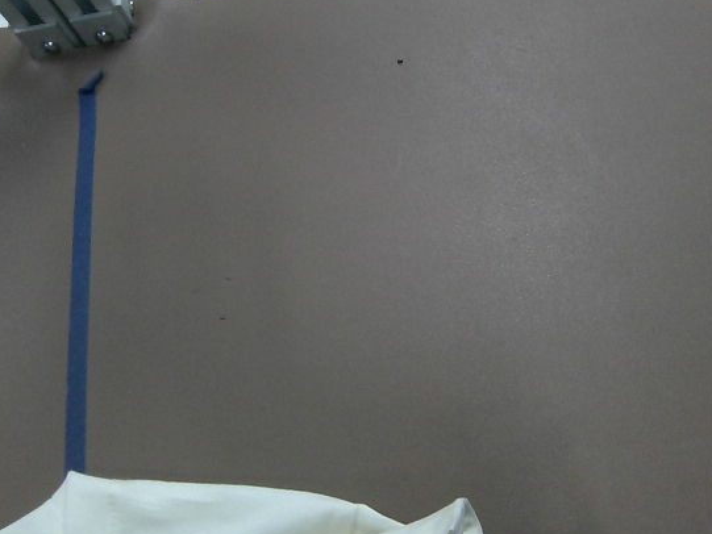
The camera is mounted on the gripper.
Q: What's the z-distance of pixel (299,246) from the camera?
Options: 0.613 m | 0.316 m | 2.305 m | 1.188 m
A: 0.316 m
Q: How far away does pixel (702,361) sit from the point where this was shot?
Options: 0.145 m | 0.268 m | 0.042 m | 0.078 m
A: 0.268 m
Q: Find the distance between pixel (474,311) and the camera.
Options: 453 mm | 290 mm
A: 290 mm
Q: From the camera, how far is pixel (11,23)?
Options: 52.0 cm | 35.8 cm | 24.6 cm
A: 35.8 cm
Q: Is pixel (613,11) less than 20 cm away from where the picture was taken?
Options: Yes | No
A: No
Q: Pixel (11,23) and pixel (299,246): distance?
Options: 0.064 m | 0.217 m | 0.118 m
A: 0.217 m
